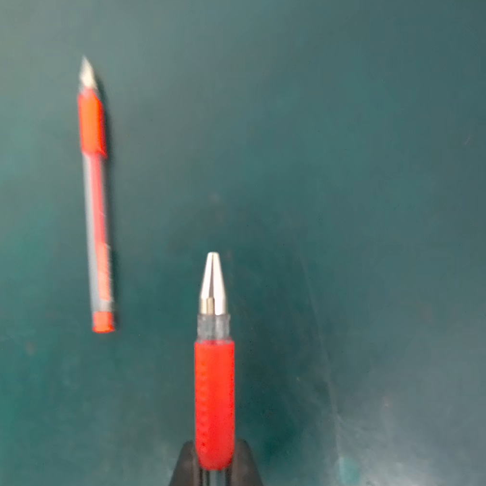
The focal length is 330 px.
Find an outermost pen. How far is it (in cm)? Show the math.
Position in the image: (89, 94)
Endpoints: (88, 60), (105, 332)
Span in pixels = sqrt((105 - 88)**2 + (332 - 60)**2) = 273 px
True span ~ 14.7 cm
Depth = focal length * true span / span in pixels = 330 * 14.7 / 273 = 17.8 cm
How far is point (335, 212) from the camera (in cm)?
14.6
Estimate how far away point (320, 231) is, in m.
0.146
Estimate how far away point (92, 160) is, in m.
0.167
